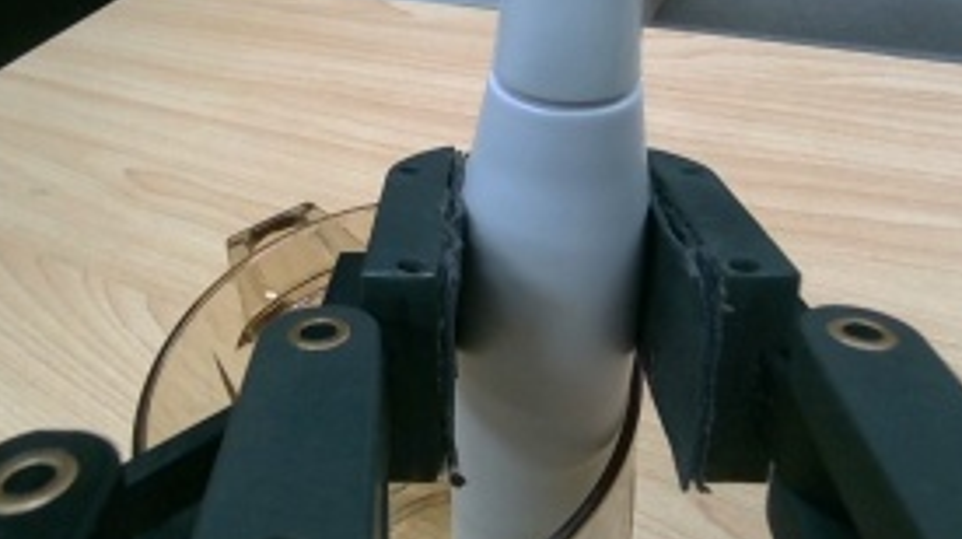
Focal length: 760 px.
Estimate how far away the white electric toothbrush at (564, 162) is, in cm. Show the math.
True size: about 2.0 cm
Endpoints: (471, 160), (646, 165)
Apparent size = sqrt((646 - 471)^2 + (165 - 160)^2) = 175 px
Distance from the camera = focal length * true size / apparent size = 760 * 2.0 / 175 = 8.7 cm
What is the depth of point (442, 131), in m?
0.34
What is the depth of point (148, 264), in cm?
29.3
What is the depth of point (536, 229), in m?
0.09
